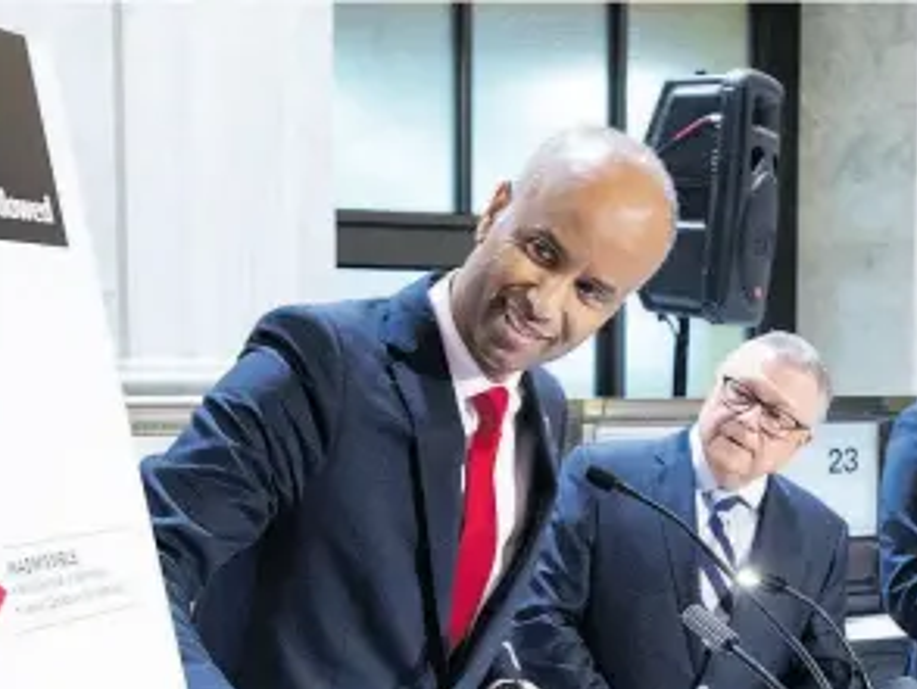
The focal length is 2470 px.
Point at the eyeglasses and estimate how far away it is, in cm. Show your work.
Position in the image: (768, 413)
Edge pixels: (725, 388), (796, 431)
Size in pixels = sqrt((796 - 725)^2 + (431 - 388)^2) = 83 px
Real size ≈ 12.4 cm
Distance = focal length * real size / size in pixels = 2470 * 12.4 / 83 = 369.0 cm
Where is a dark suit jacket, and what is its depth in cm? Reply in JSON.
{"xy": [338, 600], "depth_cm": 253.5}
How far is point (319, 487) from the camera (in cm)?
252.5
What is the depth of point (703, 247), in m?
4.643
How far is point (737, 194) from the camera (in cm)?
460.1
